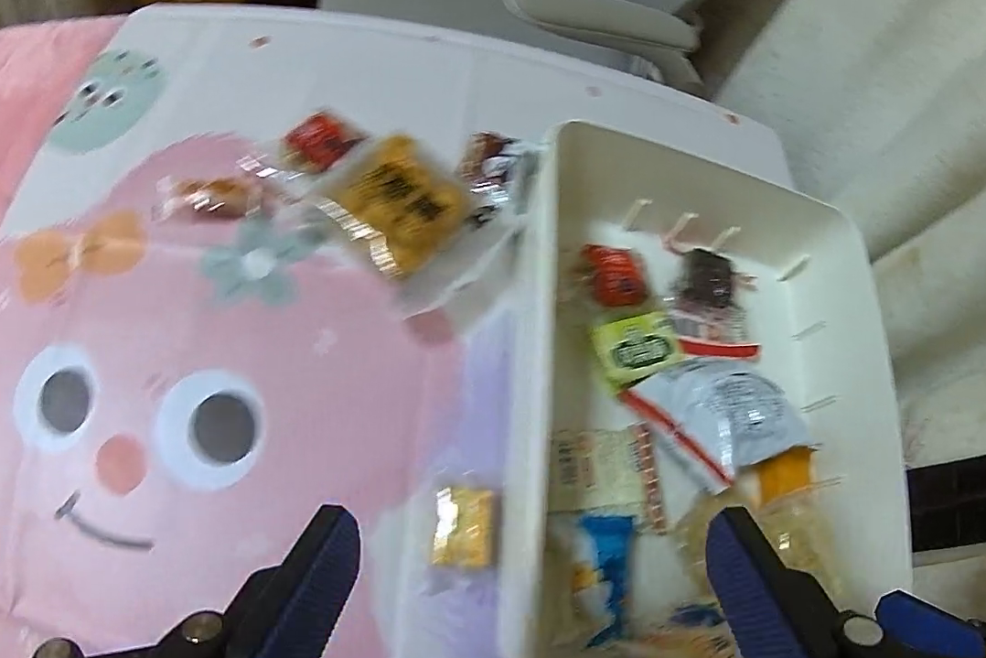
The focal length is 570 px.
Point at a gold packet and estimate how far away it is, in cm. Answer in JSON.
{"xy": [465, 528], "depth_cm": 28.9}
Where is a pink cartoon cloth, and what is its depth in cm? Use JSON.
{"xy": [101, 318], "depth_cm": 28.0}
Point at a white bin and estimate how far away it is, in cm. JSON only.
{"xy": [849, 261], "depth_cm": 36.7}
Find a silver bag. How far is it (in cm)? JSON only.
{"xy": [730, 416], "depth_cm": 31.1}
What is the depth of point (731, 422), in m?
0.31
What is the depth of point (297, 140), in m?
0.33
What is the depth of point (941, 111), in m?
0.32
